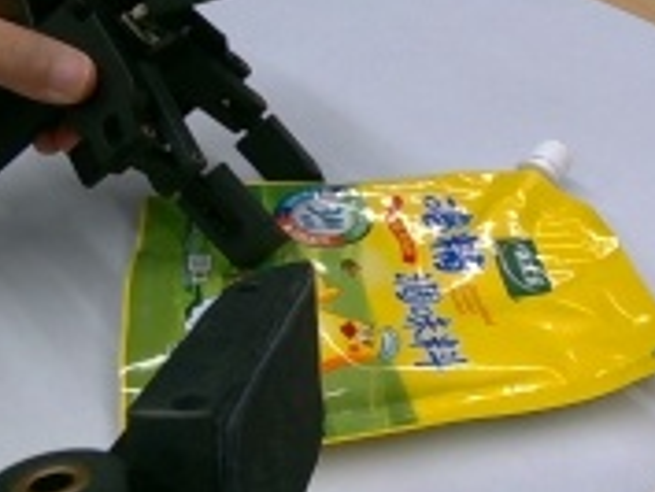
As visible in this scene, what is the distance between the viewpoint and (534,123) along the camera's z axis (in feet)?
1.402

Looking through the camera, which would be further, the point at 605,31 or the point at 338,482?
the point at 605,31

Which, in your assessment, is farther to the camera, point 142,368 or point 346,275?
point 346,275

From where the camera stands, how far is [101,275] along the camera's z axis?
37.1cm

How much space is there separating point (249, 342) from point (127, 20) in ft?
0.876

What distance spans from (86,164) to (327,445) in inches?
5.60

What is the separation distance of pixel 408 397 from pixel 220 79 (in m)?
0.171

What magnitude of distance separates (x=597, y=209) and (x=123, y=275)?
0.217 metres

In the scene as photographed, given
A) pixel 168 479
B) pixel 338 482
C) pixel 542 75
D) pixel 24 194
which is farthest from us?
pixel 542 75

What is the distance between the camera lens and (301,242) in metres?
0.341

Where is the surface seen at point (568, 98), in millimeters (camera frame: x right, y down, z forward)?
(137, -85, 445)

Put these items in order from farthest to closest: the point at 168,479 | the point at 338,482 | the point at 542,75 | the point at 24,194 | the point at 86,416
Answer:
the point at 542,75, the point at 24,194, the point at 86,416, the point at 338,482, the point at 168,479

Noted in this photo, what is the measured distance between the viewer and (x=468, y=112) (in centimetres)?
44.1

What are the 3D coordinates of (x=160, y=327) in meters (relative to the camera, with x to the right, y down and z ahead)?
(-0.059, 0.030, 0.310)

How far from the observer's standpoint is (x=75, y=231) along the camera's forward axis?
395mm

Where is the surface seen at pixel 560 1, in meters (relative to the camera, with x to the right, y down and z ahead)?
(0.159, -0.168, 0.534)

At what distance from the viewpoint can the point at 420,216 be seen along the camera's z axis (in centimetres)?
35.8

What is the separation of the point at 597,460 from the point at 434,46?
11.98 inches

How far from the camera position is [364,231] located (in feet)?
1.151

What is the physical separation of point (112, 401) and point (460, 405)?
0.432 ft

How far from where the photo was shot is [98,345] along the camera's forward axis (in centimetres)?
34.0

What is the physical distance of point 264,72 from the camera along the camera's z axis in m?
0.490

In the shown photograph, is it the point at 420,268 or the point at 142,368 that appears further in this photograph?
the point at 420,268
